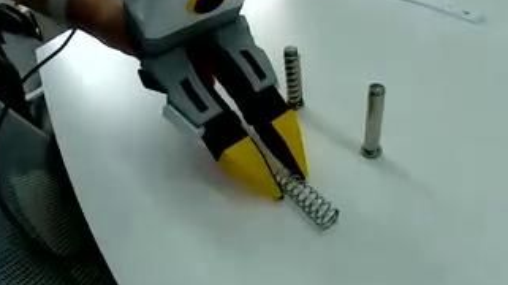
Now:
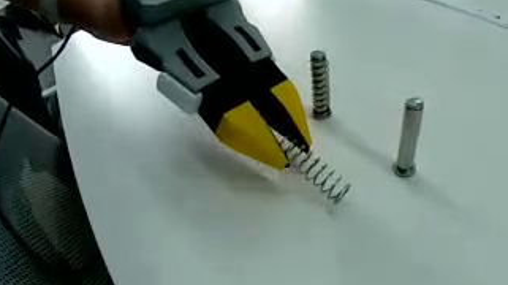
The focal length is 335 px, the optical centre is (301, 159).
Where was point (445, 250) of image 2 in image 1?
[416, 226]
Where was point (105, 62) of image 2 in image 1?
[90, 64]
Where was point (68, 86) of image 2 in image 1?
[56, 87]
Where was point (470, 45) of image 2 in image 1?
[441, 40]
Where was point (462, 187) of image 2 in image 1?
[431, 169]
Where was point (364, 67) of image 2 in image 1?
[339, 63]
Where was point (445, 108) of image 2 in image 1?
[420, 103]
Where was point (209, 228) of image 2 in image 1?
[197, 213]
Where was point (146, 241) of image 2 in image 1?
[138, 227]
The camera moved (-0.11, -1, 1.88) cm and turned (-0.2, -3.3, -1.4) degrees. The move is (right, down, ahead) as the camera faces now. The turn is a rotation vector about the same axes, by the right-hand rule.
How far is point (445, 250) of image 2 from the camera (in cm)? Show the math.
In image 1: (416, 226)
Lens distortion: too large to triangulate
Depth ≈ 18.2 cm
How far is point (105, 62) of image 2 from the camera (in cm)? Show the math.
In image 1: (90, 64)
Lens distortion: too large to triangulate
Depth ≈ 43.6 cm
